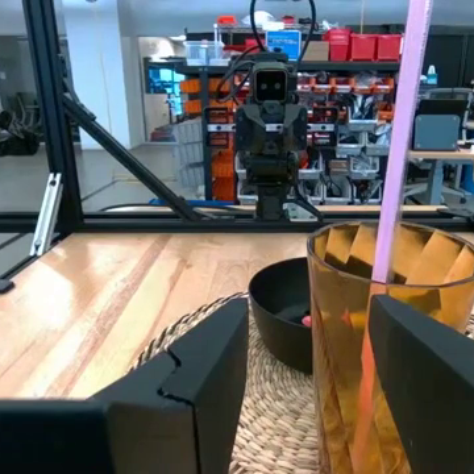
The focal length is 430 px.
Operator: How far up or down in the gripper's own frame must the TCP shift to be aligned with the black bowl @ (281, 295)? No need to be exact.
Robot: down by 16cm
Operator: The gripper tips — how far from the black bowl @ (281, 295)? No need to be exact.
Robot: about 35cm
